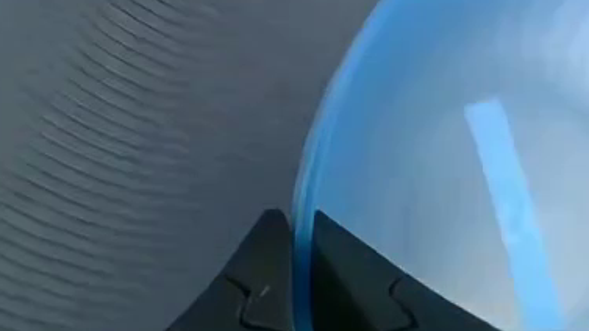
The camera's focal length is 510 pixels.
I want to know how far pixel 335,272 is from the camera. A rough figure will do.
Maybe 8 cm.
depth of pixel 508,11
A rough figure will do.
It's 13 cm away.
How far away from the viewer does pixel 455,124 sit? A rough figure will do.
I'd estimate 14 cm.
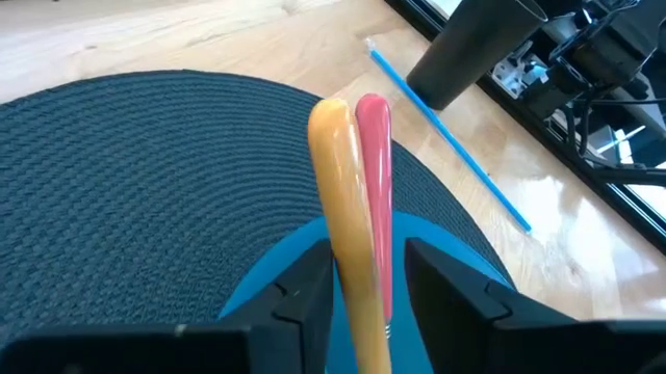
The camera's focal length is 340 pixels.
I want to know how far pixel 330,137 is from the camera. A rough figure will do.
Maybe 8 cm.
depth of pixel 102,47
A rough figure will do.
It's 21 cm away.
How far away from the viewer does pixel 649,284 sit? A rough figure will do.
I'd estimate 43 cm.
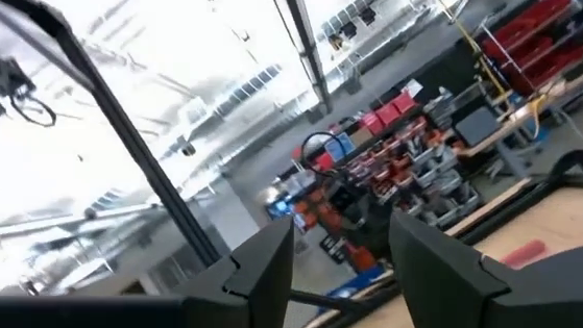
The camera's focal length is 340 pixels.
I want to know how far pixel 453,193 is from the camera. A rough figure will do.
Maybe 223 cm.
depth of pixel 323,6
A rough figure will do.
It's 395 cm away.
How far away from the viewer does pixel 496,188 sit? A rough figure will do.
I'd estimate 349 cm.
